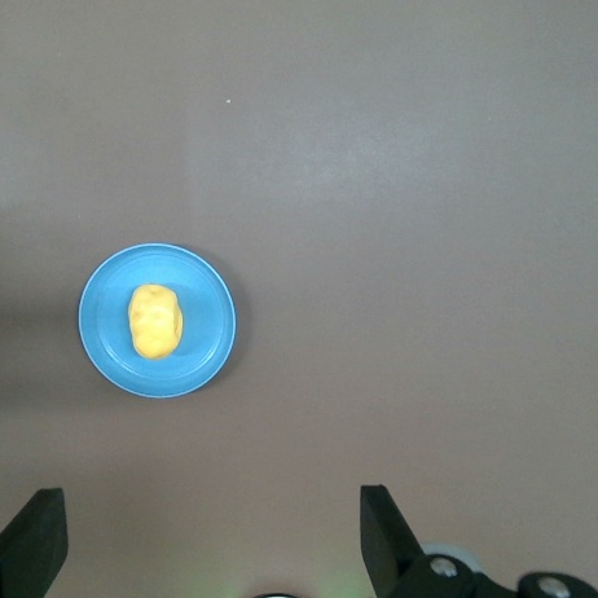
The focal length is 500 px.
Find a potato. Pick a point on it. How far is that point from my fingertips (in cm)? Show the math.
Where the fingertips would meet: at (213, 495), depth ~ 16.4 cm
Potato: at (154, 320), depth ~ 59.4 cm
Ahead = object depth - fingertip depth = 59.4 - 16.4 = 43.0 cm
Right of the fingertips ~ -9.8 cm
Down from the fingertips ~ -5.1 cm
Distance = sqrt(ahead**2 + right**2 + down**2) = sqrt(43.0**2 + (-9.8)**2 + (-5.1)**2) = 44.4 cm
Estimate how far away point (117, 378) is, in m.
0.65
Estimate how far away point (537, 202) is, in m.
0.61
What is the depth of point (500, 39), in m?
0.58
